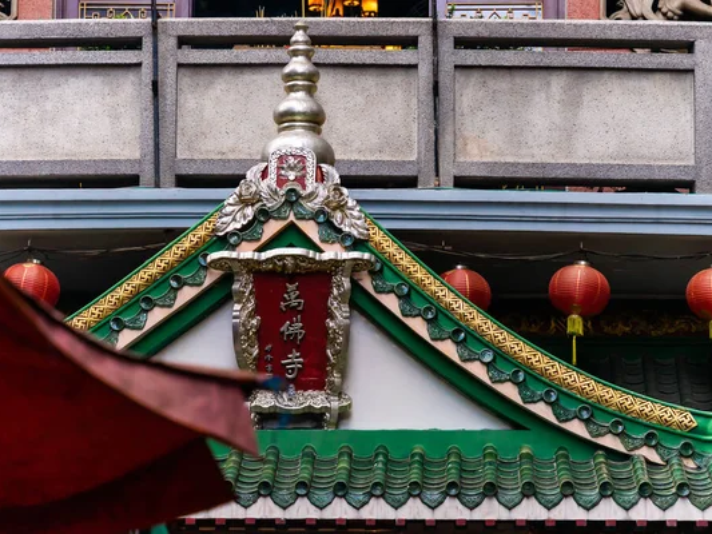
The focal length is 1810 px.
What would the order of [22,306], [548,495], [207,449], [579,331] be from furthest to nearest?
[579,331] > [548,495] > [207,449] > [22,306]

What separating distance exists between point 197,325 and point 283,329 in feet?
1.91

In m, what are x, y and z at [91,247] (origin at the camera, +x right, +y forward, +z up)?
(-2.20, 15.05, 0.16)

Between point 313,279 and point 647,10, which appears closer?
point 313,279

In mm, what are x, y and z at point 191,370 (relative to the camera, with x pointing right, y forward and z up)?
(-530, 5827, -334)

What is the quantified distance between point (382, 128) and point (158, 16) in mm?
2785

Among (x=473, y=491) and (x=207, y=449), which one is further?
(x=473, y=491)

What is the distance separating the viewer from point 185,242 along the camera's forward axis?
38.5 ft

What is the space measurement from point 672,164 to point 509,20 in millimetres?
1841

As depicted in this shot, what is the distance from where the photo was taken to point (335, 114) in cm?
1506

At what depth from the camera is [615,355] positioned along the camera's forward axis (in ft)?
49.8

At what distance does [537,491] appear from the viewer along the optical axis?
10854 mm

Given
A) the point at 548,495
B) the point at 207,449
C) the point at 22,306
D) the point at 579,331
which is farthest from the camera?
the point at 579,331

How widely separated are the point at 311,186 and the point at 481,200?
122 inches

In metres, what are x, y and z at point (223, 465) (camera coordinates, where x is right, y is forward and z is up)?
(-0.82, 11.18, -1.23)

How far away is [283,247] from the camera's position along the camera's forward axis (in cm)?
1164

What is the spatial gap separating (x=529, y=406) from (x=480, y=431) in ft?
1.20

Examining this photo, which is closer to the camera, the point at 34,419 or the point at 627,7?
the point at 34,419

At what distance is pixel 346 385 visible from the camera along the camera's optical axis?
11.7 metres

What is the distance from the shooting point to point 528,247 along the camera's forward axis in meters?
15.0

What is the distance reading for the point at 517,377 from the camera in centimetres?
1149

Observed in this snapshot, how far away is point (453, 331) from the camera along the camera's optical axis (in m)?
11.6

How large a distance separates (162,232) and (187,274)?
10.1 ft
